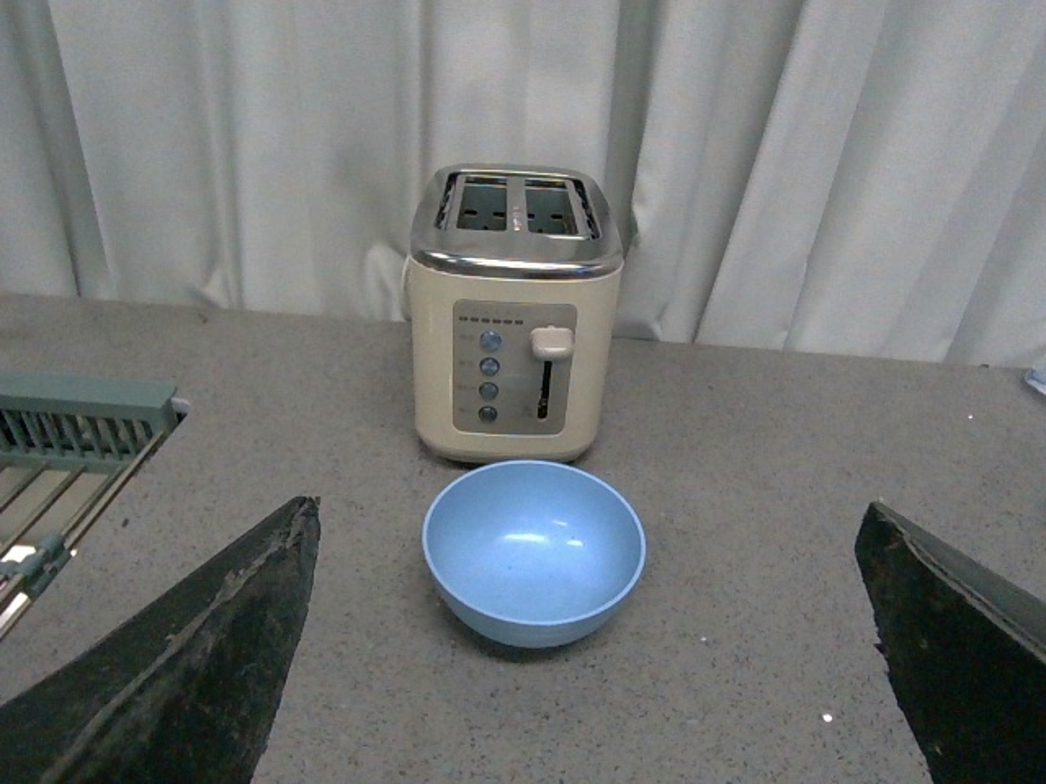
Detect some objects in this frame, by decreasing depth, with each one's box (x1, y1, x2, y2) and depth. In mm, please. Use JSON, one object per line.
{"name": "white curtain", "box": [0, 0, 1046, 366], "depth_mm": 623}
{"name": "gray dish rack", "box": [0, 372, 178, 640], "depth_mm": 606}
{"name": "blue bowl", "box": [422, 461, 646, 648], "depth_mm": 444}
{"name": "cream toaster", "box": [404, 165, 623, 462], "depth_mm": 423}

